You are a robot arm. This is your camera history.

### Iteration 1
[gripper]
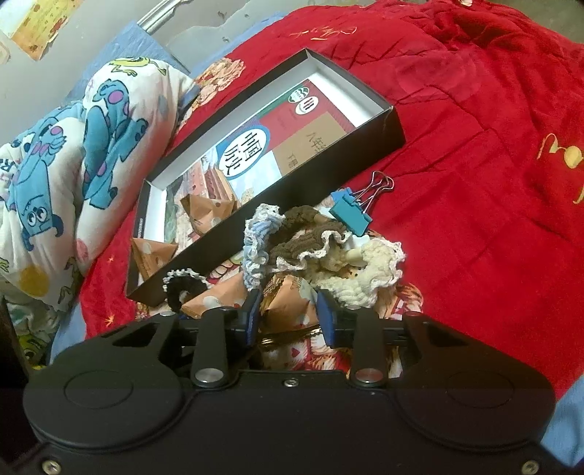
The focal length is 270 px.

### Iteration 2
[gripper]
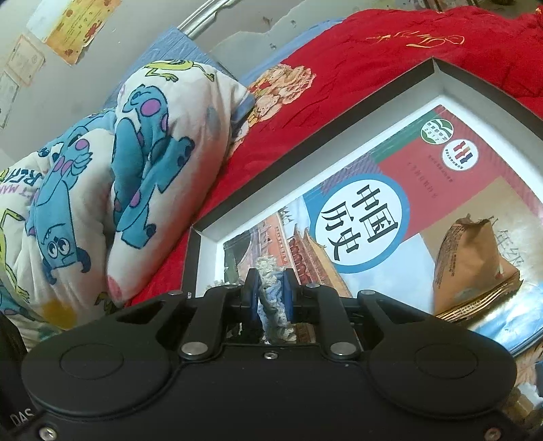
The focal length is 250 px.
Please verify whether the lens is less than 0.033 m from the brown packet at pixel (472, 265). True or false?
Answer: False.
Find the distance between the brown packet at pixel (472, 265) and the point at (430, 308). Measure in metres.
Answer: About 0.047 m.
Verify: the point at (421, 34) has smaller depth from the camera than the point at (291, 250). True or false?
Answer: False.
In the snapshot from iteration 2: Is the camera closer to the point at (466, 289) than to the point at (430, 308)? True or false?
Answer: True.
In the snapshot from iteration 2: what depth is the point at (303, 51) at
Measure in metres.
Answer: About 0.530 m.
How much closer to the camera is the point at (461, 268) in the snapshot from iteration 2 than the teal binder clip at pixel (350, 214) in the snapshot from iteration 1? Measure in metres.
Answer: 0.094 m.
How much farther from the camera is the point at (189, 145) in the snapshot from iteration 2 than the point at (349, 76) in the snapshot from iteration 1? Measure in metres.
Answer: 0.128 m.
